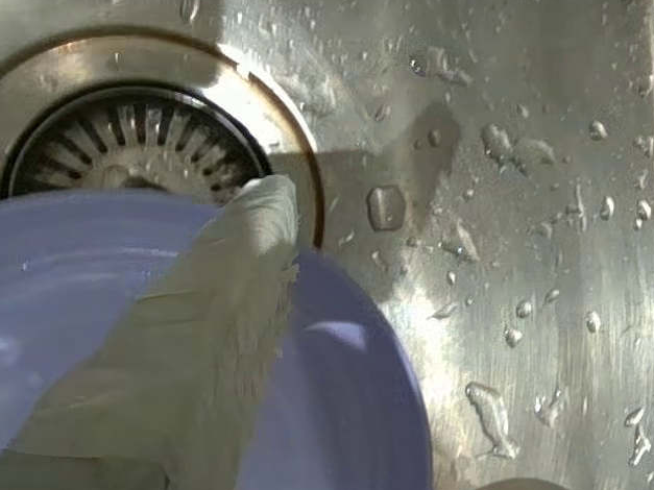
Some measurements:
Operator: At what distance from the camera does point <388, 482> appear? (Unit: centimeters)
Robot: approximately 26.3 cm
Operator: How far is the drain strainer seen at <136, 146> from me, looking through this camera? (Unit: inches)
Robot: approximately 9.8 in
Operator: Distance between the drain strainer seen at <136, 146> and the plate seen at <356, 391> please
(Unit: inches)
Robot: approximately 4.7 in
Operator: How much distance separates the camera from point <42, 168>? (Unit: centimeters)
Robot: approximately 24.1 cm
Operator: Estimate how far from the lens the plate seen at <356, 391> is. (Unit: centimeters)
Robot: approximately 26.2 cm
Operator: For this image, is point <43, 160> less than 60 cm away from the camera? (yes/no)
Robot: yes
